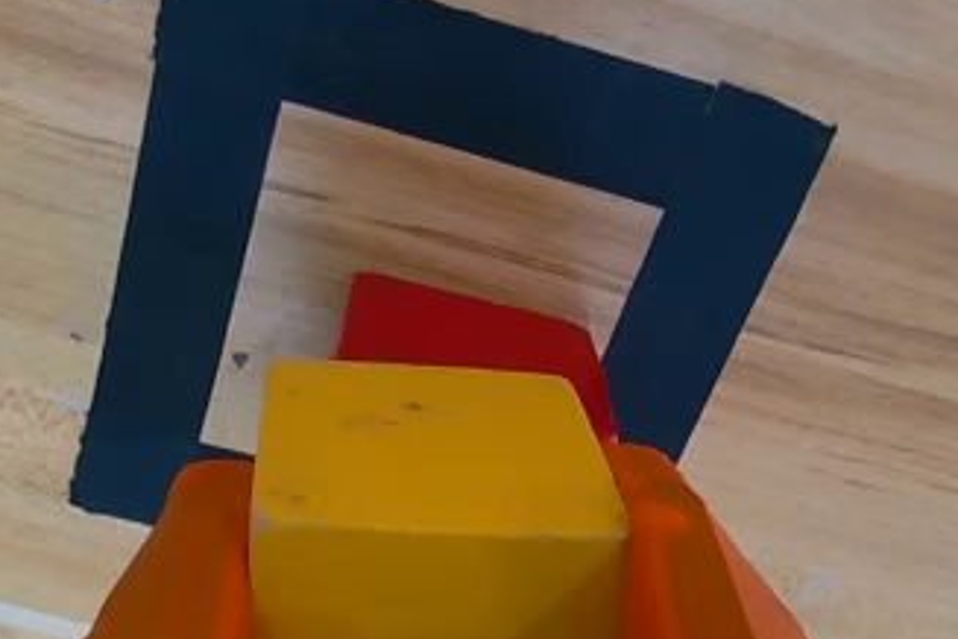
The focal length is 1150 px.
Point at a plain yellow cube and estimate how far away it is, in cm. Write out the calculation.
Location: (437, 505)
Edges: (253, 563), (619, 577)
Apparent size = √((619 - 253)² + (577 - 563)²) = 366 px
Actual size ≈ 3.9 cm
Depth = focal length × actual size / apparent size = 1150 × 3.9 / 366 = 12.3 cm
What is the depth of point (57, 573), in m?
0.22
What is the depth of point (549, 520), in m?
0.12
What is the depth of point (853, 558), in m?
0.21
